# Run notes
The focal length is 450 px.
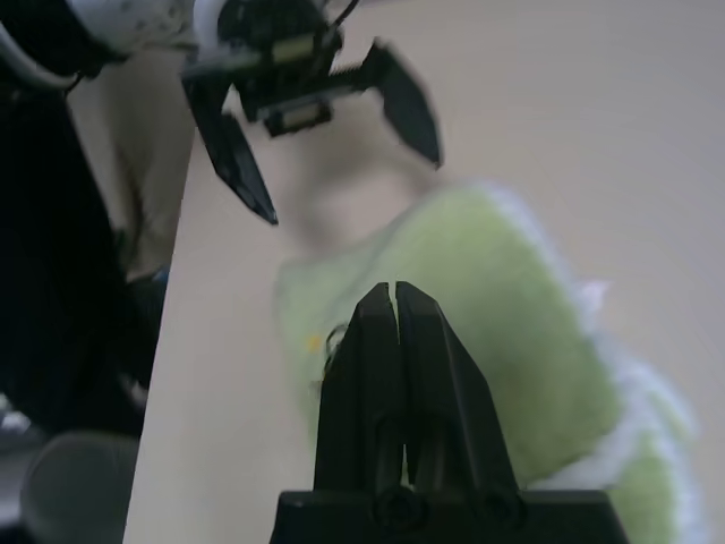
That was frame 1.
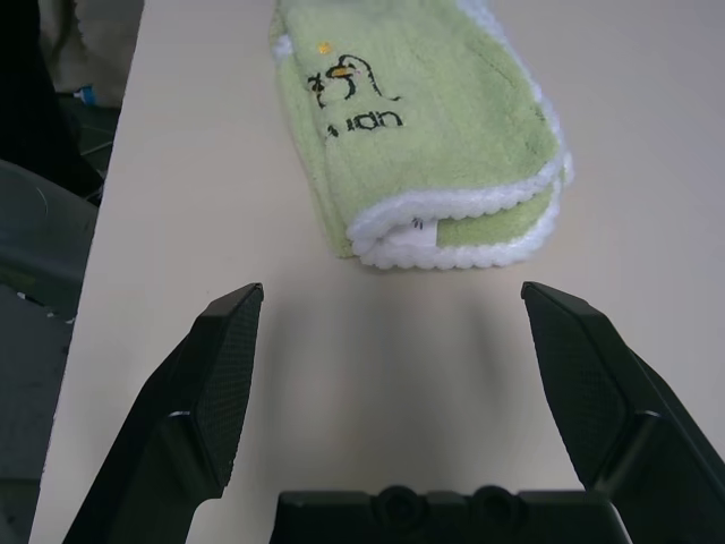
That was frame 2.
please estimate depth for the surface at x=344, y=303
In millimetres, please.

188mm

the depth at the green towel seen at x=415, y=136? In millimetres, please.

191mm

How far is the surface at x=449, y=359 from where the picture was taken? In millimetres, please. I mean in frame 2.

180mm

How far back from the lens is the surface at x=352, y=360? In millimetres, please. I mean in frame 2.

176mm

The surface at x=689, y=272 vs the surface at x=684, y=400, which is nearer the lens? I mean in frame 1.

the surface at x=684, y=400

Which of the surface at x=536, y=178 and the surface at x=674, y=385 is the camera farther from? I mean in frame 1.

the surface at x=536, y=178

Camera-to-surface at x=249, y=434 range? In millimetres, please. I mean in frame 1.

196mm

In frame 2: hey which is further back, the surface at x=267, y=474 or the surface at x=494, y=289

the surface at x=494, y=289

